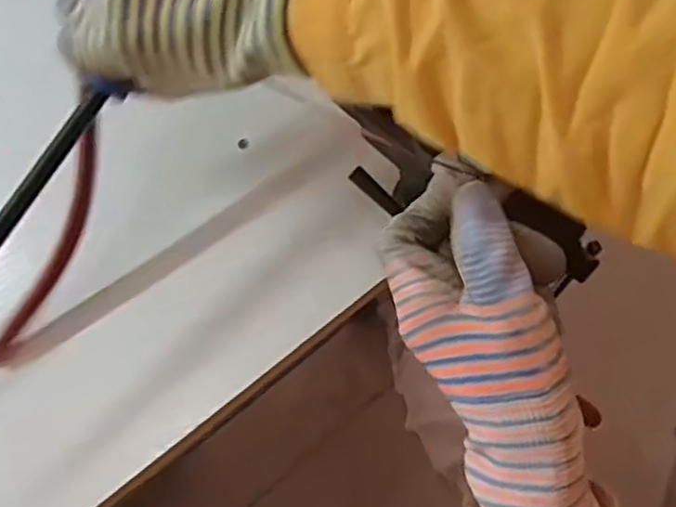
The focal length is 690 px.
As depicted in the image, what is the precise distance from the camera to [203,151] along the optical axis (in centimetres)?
43.6

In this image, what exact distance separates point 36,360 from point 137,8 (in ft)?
0.66

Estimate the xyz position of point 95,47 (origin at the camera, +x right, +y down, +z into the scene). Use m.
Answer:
(-0.114, -0.099, 0.319)

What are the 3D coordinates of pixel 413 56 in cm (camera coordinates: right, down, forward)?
(3.1, -8.2, 27.1)

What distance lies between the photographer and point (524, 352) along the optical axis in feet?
0.87

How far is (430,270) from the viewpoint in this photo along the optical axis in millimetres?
292

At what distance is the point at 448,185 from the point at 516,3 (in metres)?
0.09

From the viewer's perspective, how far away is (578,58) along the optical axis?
242 millimetres

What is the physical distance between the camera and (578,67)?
0.24 meters

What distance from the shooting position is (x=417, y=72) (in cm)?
27.4

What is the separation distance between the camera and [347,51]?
30.0 cm

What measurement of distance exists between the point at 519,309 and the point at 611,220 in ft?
0.18

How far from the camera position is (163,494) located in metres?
1.13

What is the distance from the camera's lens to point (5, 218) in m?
0.34

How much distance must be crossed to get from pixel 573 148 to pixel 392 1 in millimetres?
94

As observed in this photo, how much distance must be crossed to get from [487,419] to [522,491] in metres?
0.03

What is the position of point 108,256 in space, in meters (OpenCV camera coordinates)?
(-0.136, -0.001, 0.421)
